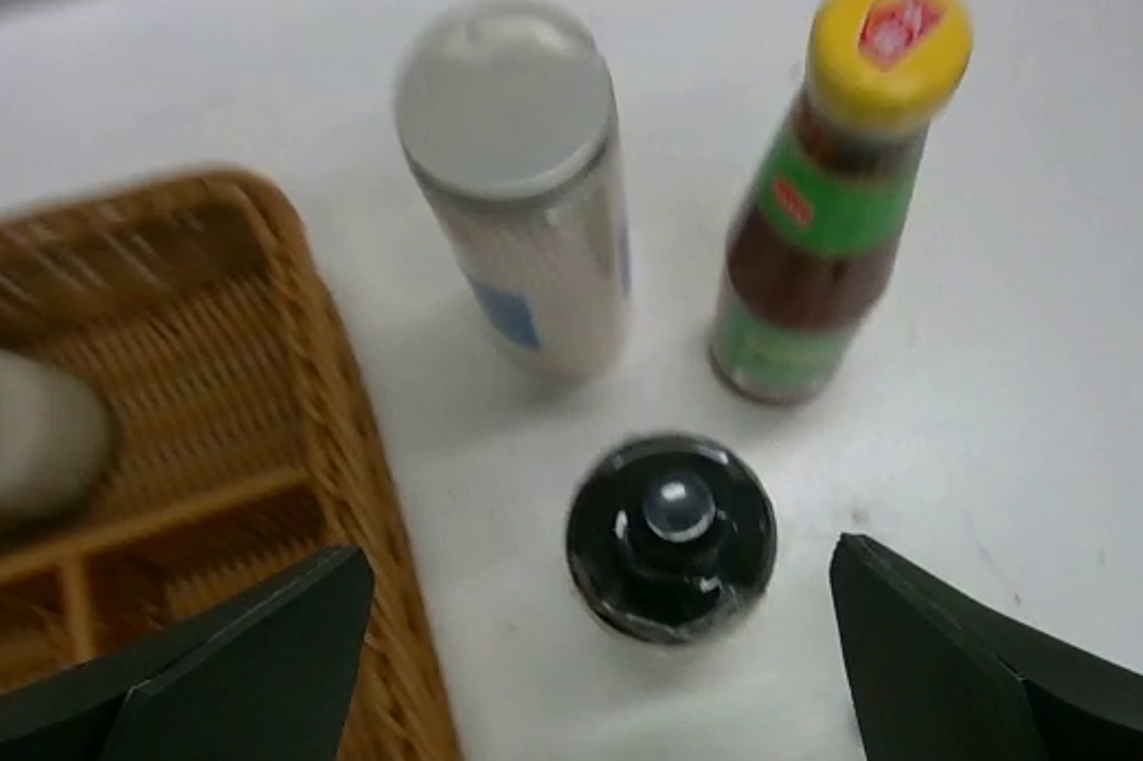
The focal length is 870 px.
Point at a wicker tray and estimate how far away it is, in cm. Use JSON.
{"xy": [176, 292], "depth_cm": 35.6}
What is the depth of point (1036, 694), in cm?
7.8
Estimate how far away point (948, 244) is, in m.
0.369
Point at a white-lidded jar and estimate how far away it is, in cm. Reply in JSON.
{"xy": [503, 101], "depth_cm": 22.1}
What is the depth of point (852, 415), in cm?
35.2
